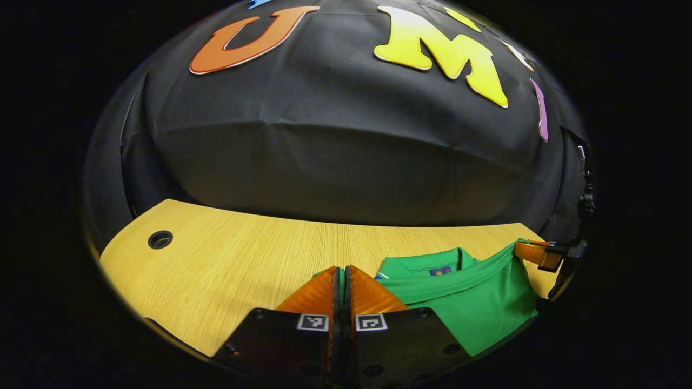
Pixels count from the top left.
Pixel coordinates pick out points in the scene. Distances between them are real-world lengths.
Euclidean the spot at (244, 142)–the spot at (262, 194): 0.10m
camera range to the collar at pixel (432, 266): 0.20m
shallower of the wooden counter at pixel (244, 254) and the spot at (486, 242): the wooden counter at pixel (244, 254)
